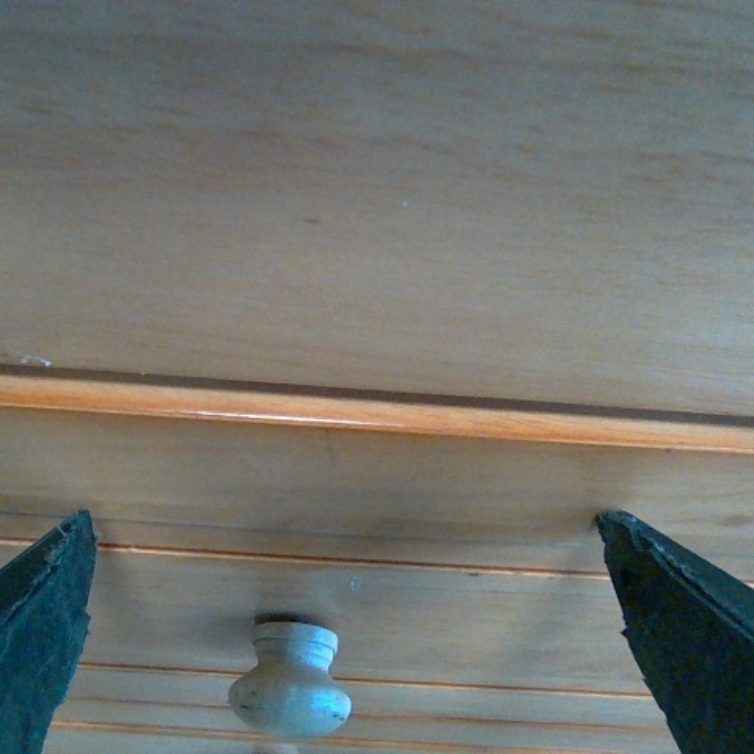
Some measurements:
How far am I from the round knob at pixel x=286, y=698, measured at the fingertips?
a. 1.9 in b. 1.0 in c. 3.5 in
a. 1.9 in
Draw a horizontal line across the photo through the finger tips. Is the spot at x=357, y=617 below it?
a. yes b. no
a. yes
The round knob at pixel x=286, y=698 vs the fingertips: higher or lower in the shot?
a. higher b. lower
b. lower
